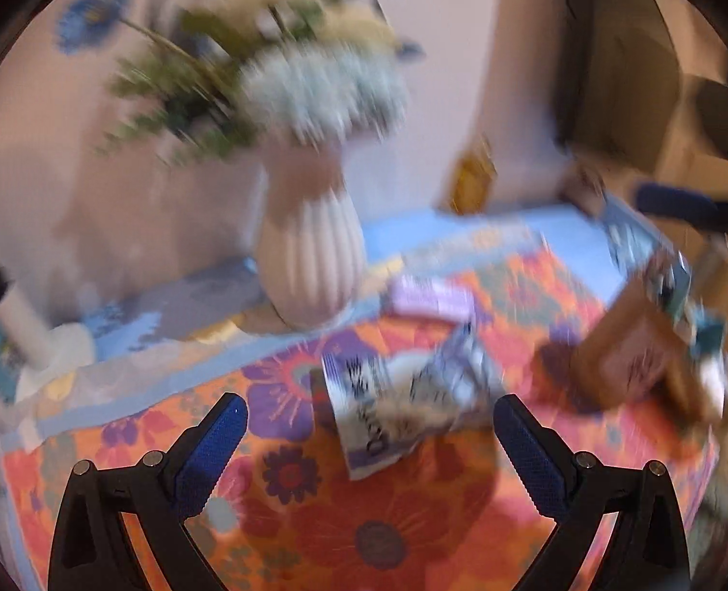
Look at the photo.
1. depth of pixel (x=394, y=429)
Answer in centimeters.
It's roughly 16.6 cm from the lens.
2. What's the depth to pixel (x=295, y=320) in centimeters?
Approximately 24.0 cm.
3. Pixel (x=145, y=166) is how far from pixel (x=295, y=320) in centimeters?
Roughly 20.6 cm.
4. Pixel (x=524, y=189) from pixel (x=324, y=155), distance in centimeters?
The distance is about 49.3 cm.
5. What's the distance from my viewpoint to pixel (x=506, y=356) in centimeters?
The camera is 24.8 cm from pixel (x=506, y=356).
